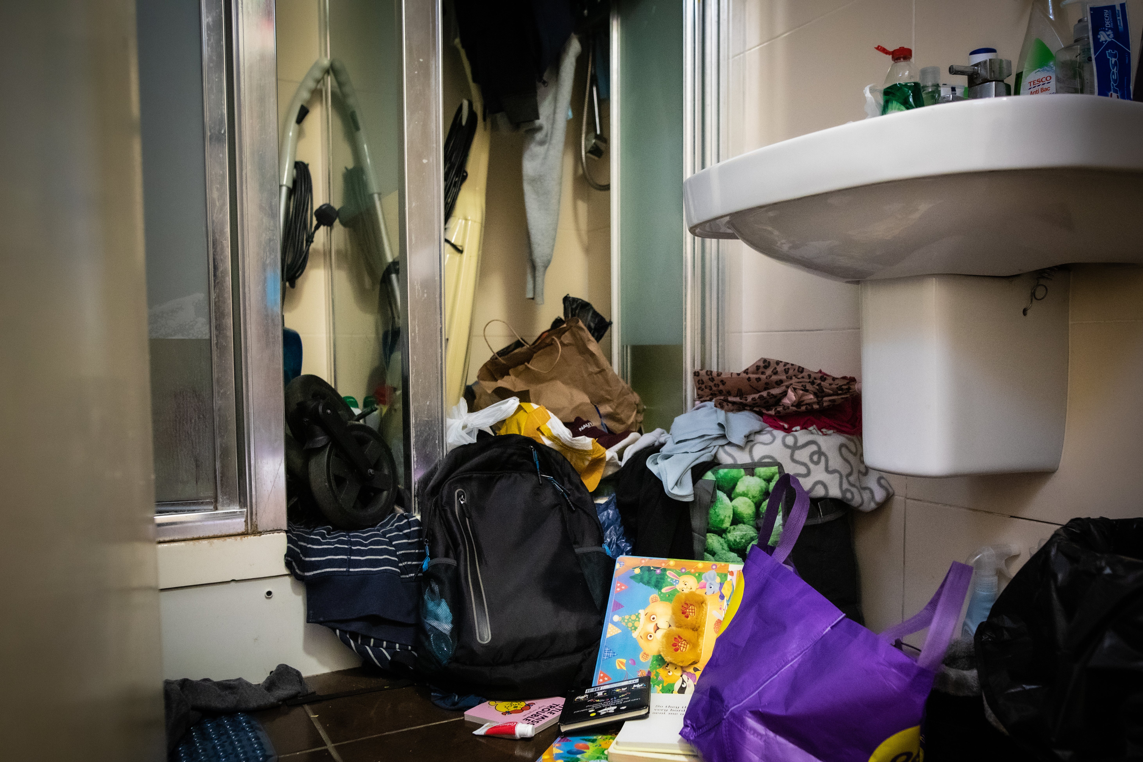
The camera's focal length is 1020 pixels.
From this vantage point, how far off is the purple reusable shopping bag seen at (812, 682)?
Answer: about 135 cm
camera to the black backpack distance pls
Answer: about 185 cm
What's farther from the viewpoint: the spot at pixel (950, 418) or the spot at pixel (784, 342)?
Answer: the spot at pixel (784, 342)
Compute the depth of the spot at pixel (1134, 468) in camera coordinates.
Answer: about 154 cm
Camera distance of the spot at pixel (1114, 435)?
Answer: about 157 cm
